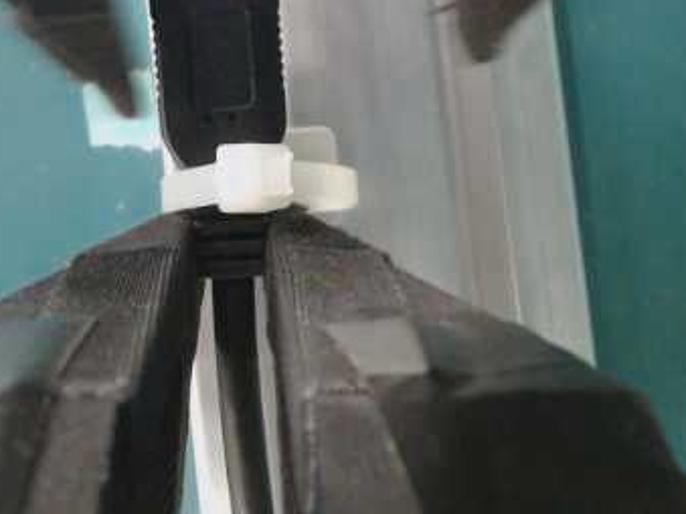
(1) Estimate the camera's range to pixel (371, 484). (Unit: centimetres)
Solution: It's about 7.3 centimetres away.
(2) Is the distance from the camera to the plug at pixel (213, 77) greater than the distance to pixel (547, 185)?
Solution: no
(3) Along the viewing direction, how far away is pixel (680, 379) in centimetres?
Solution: Roughly 22.3 centimetres.
